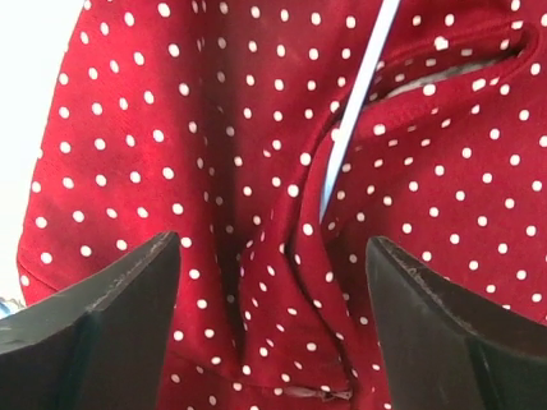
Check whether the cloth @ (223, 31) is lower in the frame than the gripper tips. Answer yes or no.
no
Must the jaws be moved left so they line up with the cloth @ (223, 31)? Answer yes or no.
yes
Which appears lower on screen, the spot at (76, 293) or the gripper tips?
the spot at (76, 293)
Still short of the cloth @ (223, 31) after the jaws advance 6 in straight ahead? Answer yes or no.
no
